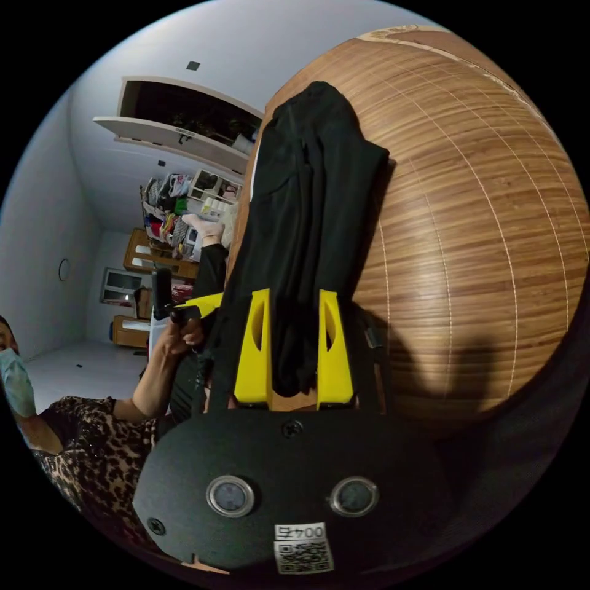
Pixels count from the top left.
Along the camera's viewing axis, the spot at pixel (233, 168) is 72.4 inches out.
From the viewpoint of this photo, the spot at pixel (443, 259) is 4.6 inches away.
Seen from the camera, the spot at pixel (412, 219) lies at a depth of 5.5 inches.
The distance from the camera to the spot at pixel (276, 231) minus the distance to the spot at pixel (308, 215) comes out to 1.6 inches.
In this photo, of the spot at pixel (286, 259) and the spot at pixel (163, 257), the one closer to the camera is the spot at pixel (286, 259).
